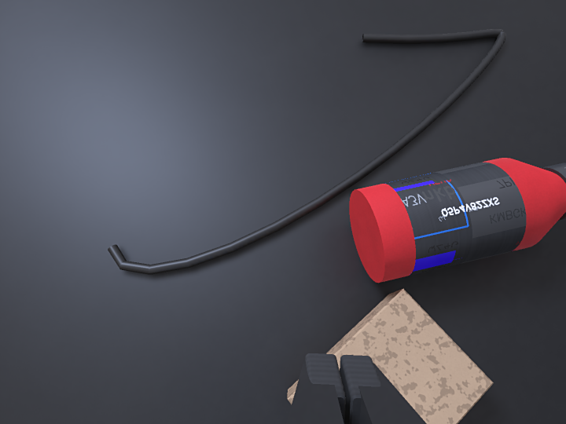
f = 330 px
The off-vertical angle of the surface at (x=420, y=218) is 82°.
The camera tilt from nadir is 20°.
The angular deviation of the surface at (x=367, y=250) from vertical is 0°.
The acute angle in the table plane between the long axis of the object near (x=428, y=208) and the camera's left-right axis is 13°.
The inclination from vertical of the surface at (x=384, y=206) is 75°.
